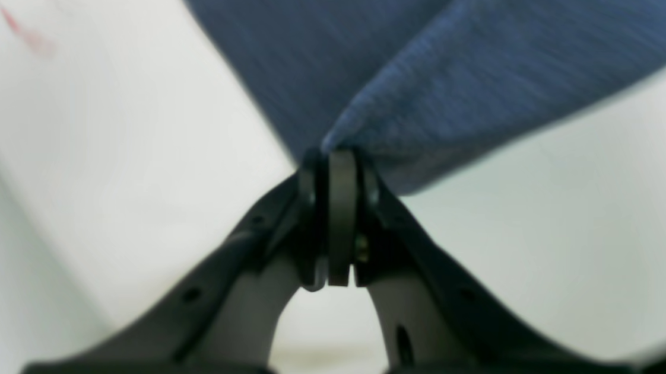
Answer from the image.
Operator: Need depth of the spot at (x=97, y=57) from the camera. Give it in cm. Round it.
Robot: Roughly 24 centimetres
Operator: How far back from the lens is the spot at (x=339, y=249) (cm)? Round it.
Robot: Roughly 9 centimetres
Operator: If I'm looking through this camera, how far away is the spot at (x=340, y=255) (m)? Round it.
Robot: Roughly 0.10 metres
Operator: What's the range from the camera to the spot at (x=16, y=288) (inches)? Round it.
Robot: Roughly 14 inches
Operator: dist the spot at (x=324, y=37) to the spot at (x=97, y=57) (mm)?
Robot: Roughly 185 millimetres
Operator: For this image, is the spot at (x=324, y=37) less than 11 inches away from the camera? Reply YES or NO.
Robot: YES
